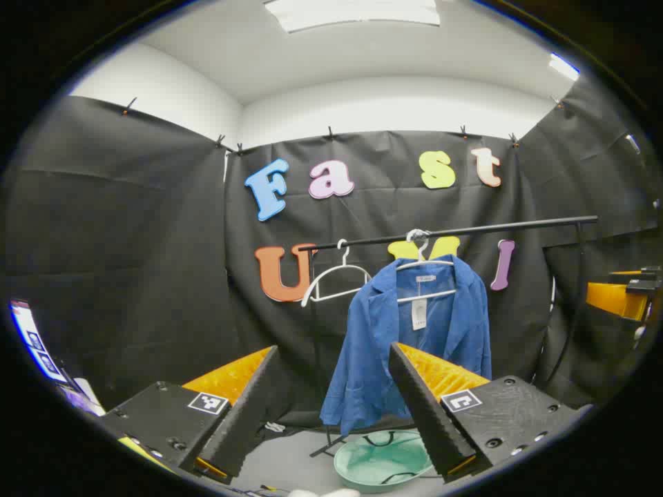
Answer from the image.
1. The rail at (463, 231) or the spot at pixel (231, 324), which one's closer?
The rail at (463, 231) is nearer the lens.
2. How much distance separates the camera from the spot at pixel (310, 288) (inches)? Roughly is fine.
20 in or so.
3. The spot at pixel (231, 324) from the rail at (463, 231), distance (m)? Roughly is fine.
My estimate is 0.99 m.
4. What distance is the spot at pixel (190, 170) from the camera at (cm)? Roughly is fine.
81 cm or so.
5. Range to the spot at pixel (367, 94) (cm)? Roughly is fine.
Approximately 132 cm.
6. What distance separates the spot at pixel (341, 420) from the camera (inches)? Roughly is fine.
About 17 in from the camera.
